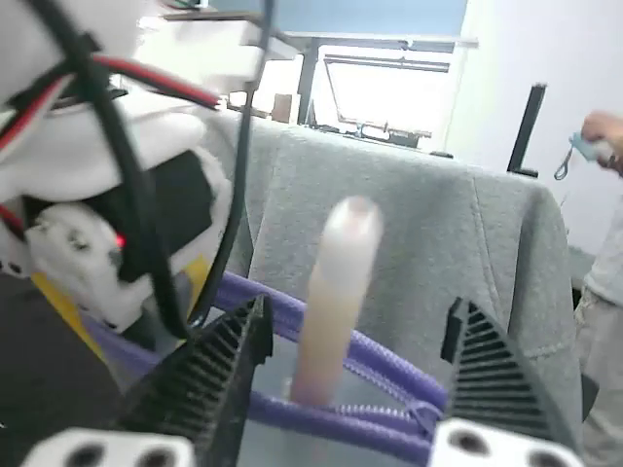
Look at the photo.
(1) Give me the depth of point column 506, row 235. Use cm.
Solution: 35.9 cm
(2) Relative to the camera, is point column 299, row 224 nearer than point column 489, row 218? Reply YES or NO.
Solution: NO
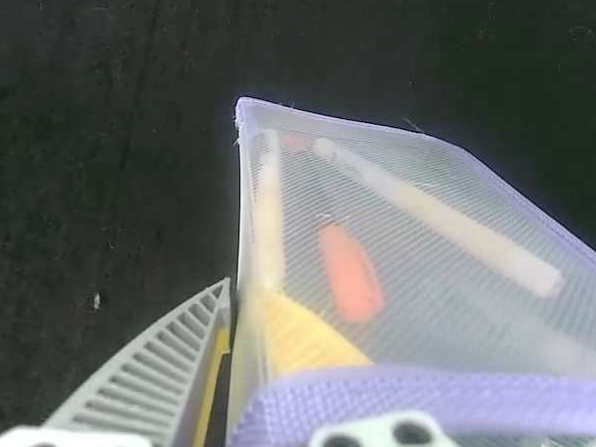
(3) Give me the depth of the pouch seen at column 406, row 248. Use cm.
Solution: 20.4 cm
